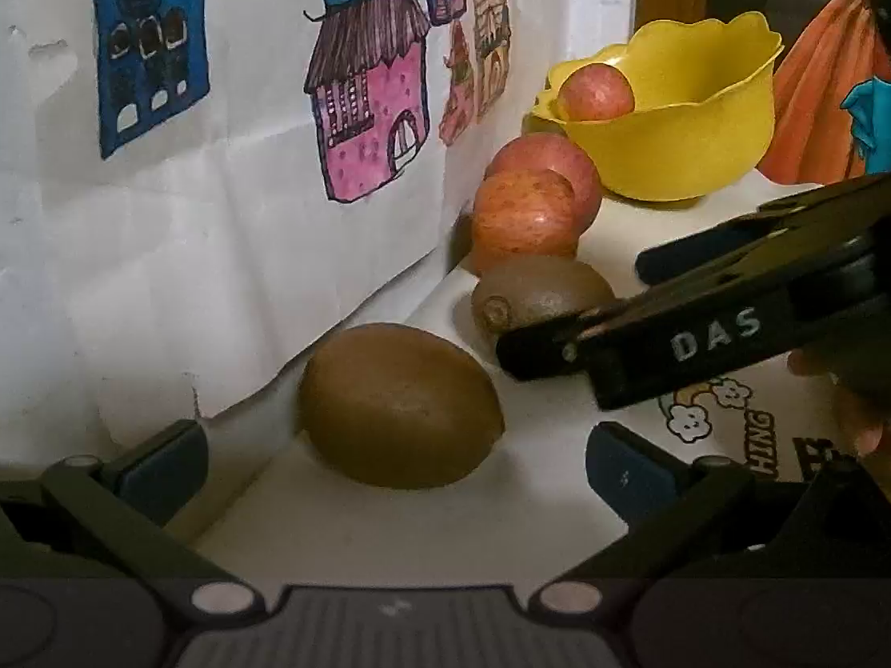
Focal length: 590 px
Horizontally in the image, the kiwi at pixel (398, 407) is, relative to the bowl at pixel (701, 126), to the left.
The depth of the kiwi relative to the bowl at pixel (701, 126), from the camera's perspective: closer.
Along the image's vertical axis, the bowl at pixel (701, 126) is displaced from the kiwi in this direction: up.
